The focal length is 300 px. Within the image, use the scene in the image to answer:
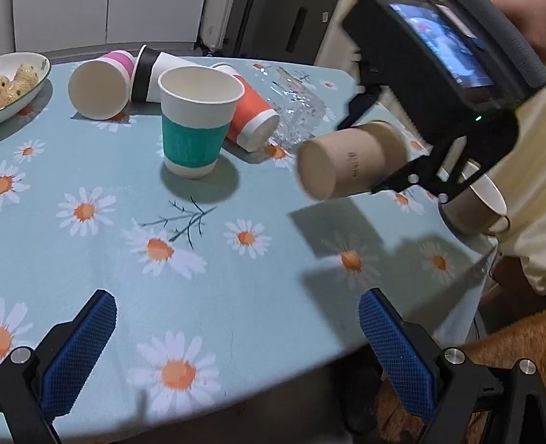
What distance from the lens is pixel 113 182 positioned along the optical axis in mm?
253

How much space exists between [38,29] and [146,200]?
59.44 inches

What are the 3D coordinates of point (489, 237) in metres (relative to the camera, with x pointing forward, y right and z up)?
(0.410, 0.365, -0.030)

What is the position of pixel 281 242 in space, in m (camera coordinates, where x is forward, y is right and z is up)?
(0.274, 0.008, -0.018)

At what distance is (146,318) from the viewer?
0.19 metres

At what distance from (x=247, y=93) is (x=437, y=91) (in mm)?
240

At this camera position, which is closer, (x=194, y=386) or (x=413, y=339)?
(x=413, y=339)

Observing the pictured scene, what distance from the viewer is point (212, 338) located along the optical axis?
0.656 feet

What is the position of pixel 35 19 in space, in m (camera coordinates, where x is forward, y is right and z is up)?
(0.854, -1.109, 0.973)

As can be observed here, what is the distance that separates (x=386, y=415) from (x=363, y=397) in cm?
12.8

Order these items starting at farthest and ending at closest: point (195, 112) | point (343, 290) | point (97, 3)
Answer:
point (97, 3) > point (343, 290) > point (195, 112)

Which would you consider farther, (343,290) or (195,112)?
(343,290)

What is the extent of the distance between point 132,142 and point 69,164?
0.245 ft

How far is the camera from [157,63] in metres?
0.30

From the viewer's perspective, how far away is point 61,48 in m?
1.06

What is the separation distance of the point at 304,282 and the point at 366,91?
0.17 m

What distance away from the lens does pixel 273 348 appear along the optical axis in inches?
8.26

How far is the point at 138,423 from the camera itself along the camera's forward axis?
14.6 cm

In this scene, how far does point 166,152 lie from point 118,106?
0.10m

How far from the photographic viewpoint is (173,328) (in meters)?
0.20

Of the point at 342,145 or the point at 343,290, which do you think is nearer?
the point at 342,145

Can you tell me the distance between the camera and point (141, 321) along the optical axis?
0.622 feet

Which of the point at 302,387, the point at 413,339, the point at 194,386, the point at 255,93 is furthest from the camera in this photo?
the point at 302,387
